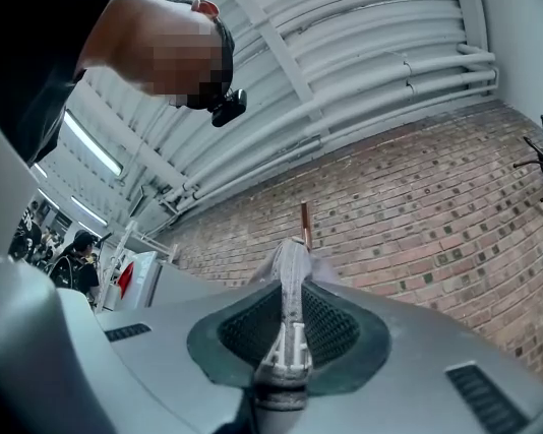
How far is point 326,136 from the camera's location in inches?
42.64

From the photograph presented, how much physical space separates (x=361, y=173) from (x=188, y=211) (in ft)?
8.38

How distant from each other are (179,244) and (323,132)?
87.28 inches

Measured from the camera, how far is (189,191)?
1827 millimetres

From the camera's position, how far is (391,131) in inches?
35.66

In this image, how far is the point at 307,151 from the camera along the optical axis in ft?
4.08

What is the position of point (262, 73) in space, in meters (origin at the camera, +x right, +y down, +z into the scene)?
(-0.110, -1.227, 1.005)

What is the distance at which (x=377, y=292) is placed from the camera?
53.7cm

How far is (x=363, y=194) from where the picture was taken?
81.7cm

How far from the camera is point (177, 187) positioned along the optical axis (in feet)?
6.63

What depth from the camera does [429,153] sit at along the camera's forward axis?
63.2 centimetres

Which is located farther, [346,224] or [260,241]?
[260,241]

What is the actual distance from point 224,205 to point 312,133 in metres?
1.25

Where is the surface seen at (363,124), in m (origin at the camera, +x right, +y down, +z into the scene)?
(0.702, -0.714, 0.928)

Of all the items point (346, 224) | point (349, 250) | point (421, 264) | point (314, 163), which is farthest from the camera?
point (314, 163)

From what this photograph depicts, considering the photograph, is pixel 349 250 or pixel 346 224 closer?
pixel 349 250

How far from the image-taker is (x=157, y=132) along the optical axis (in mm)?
1523

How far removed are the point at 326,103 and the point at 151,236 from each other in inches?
157.73

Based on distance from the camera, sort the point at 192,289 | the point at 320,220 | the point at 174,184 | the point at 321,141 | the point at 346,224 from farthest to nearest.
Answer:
the point at 174,184 → the point at 321,141 → the point at 320,220 → the point at 346,224 → the point at 192,289

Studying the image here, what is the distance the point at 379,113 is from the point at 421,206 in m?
0.82

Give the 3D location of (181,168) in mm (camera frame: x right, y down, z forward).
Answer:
(-1293, -667, 1980)

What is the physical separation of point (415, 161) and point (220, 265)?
1632 millimetres
